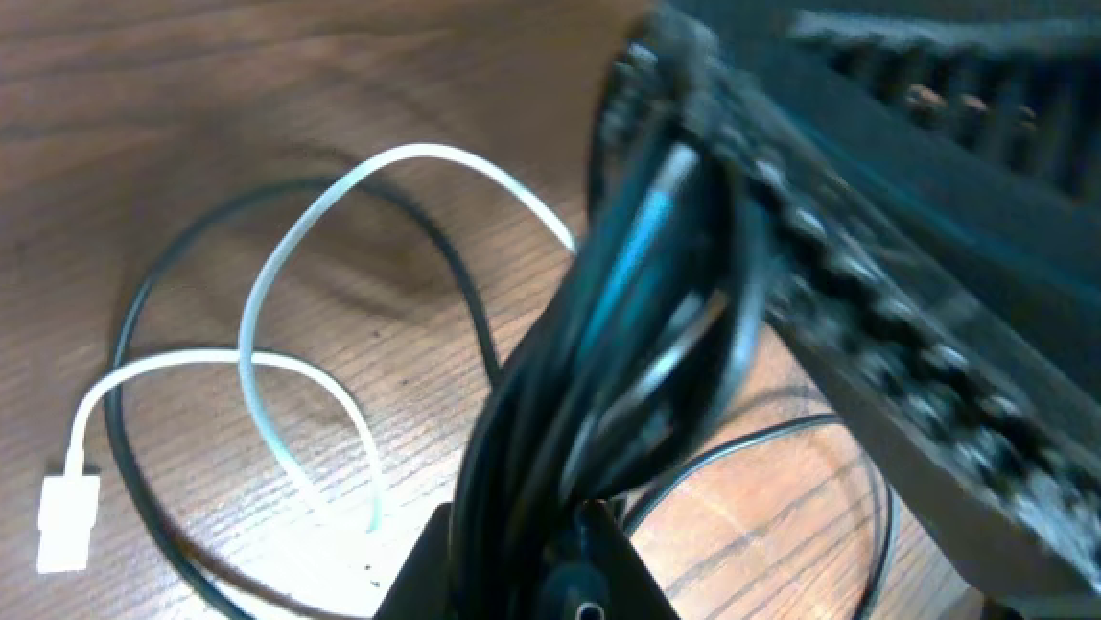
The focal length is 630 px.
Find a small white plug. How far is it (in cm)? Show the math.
Position in the image: (70, 492)
Edge pixels: (66, 570), (69, 476)
Apparent size = sqrt((69 - 66)^2 + (570 - 476)^2) = 94 px
Physical size: about 2.8 cm
Depth = focal length * physical size / apparent size = 630 * 2.8 / 94 = 18.8 cm
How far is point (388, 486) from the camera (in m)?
0.218
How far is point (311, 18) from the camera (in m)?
0.222
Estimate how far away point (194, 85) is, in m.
0.206
